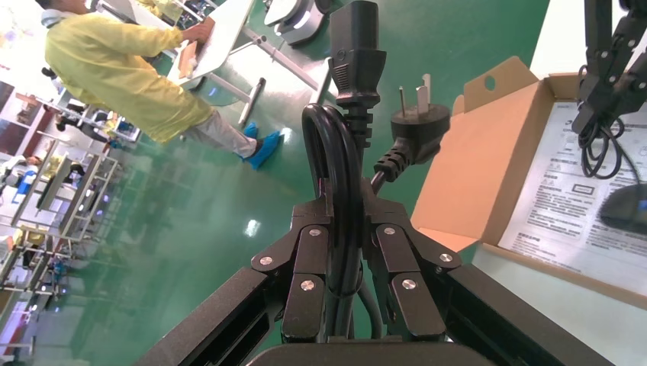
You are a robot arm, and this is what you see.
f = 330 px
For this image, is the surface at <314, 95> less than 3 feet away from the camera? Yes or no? No
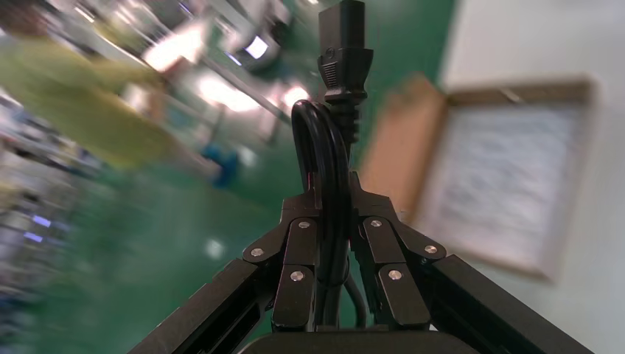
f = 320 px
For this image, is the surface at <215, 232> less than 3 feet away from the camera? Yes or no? No
